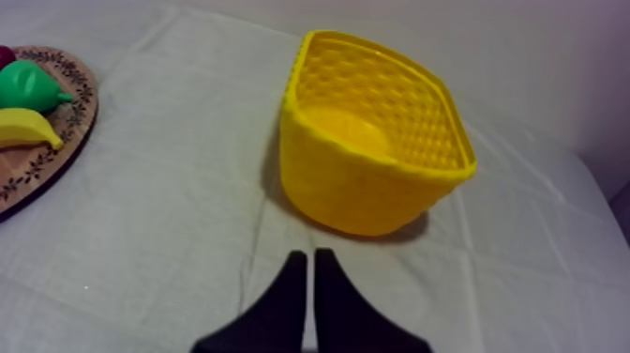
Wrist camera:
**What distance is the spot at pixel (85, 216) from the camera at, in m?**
Roughly 0.263m.

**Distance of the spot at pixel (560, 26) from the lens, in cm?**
54.5cm.

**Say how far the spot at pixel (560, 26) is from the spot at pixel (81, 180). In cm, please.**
77.8cm or so.

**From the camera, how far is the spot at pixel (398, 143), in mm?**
I'd say 435mm.

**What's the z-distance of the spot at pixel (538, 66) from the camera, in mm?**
The depth is 603mm.

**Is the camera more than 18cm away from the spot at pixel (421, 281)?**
yes

